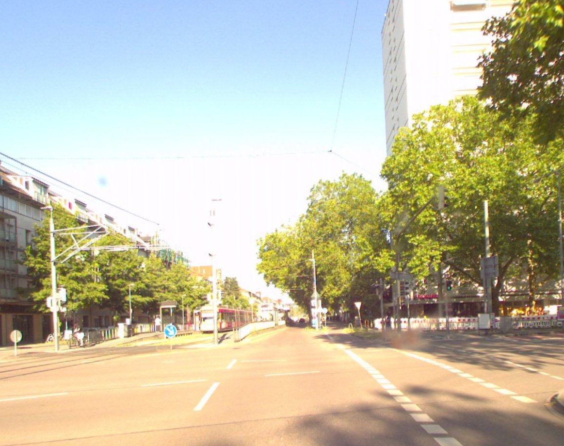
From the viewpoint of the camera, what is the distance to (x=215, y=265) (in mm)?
28170

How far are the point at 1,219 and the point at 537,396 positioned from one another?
2035 inches

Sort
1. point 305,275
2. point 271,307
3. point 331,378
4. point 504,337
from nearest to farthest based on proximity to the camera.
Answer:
point 331,378 < point 504,337 < point 271,307 < point 305,275

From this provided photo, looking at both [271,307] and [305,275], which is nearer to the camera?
[271,307]

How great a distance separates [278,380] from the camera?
32.7 feet

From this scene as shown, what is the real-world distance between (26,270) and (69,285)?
8.97 meters

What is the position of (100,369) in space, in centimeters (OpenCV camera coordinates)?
(-551, 436, 1380)

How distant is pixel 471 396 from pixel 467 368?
368 cm

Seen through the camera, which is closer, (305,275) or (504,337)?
(504,337)

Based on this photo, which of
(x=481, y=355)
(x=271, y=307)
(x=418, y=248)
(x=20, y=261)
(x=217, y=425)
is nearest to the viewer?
(x=217, y=425)

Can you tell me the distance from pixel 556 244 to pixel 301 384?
3001 centimetres

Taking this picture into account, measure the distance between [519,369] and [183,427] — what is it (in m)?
8.75

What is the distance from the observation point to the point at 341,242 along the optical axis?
71.6 meters

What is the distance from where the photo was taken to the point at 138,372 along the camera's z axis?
12345 millimetres

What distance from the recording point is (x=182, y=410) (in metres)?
7.09

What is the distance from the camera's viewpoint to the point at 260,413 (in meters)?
6.67

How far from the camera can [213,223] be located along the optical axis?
28581 mm

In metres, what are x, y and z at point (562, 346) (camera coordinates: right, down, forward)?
(10.35, 4.45, 16.59)

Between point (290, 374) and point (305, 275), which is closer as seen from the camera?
point (290, 374)

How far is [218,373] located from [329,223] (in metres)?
53.3

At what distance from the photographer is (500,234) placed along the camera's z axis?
3458cm

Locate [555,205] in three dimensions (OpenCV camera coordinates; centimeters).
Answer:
(2025, -116, 3535)

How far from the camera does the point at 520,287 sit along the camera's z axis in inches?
2202
